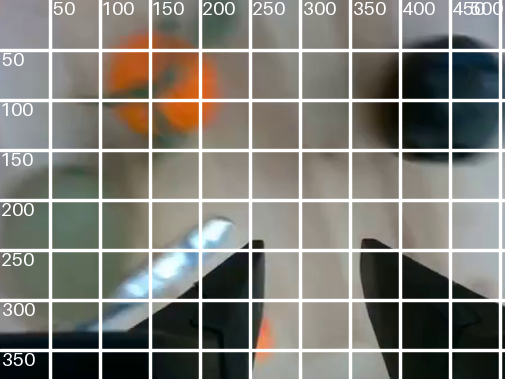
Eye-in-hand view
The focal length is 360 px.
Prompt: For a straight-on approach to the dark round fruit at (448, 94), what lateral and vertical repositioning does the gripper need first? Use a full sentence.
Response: The end effector points straight at the dark round fruit at (448, 94) after shifting 53mm right and 44mm up.

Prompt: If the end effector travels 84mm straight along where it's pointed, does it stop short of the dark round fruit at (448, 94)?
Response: no

